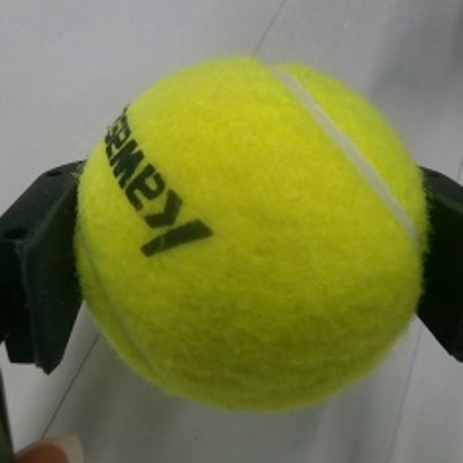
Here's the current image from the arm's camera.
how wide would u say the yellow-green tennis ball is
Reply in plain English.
From the image, the width of the yellow-green tennis ball is estimated at 50 mm.
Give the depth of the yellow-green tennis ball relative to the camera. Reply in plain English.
Seen from the camera, the yellow-green tennis ball lies at a depth of 49 mm.
